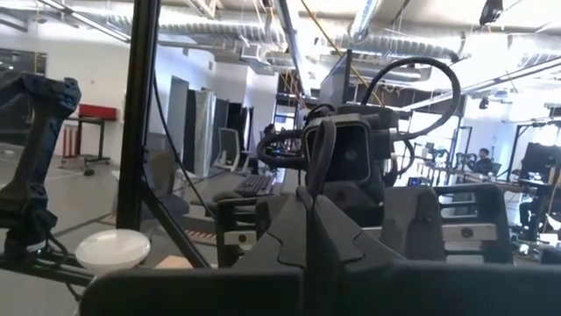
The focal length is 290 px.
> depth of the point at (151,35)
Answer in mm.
502 mm.
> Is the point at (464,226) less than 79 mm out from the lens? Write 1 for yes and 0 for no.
0
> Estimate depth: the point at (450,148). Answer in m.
4.761 m.
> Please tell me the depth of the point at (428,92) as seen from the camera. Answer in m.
5.132 m.
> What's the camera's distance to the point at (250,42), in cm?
473.6 cm.
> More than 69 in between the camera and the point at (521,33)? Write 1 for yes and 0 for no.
1
